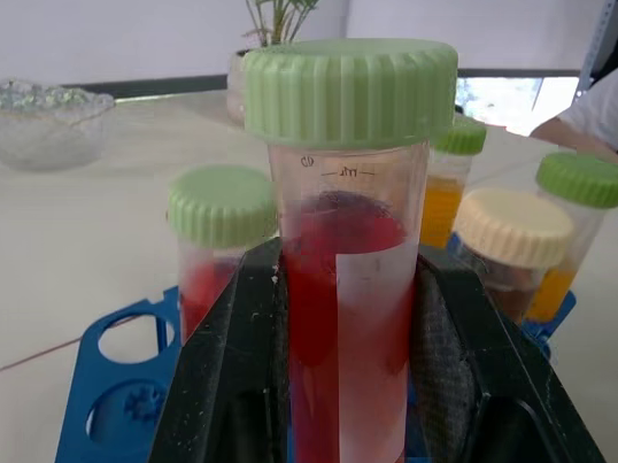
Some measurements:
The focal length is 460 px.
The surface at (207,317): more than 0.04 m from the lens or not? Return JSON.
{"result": true}
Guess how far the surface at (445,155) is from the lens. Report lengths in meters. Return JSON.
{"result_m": 0.222}
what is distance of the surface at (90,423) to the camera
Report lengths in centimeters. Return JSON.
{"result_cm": 15.1}
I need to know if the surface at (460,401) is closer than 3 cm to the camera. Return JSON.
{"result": false}
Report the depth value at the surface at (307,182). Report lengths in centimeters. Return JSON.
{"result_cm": 7.1}
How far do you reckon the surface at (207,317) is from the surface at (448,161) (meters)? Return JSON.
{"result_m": 0.182}
